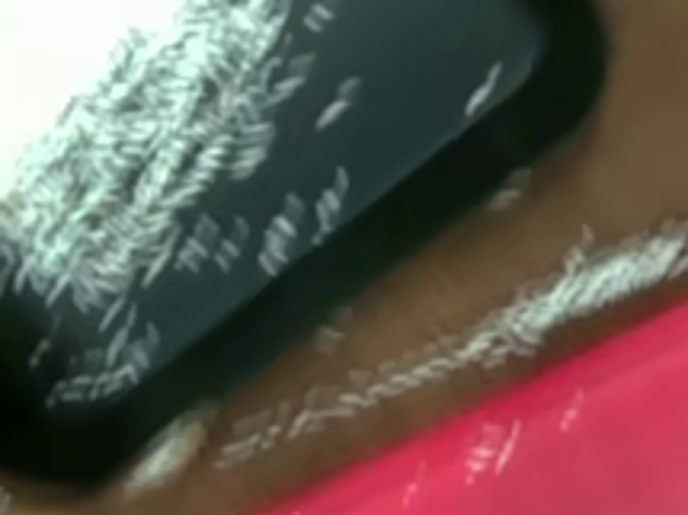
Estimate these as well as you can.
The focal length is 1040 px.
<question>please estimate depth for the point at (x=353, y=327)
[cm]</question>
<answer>28.1 centimeters</answer>
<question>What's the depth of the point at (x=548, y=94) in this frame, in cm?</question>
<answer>26.0 centimeters</answer>
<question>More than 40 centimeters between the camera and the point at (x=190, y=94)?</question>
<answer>No</answer>
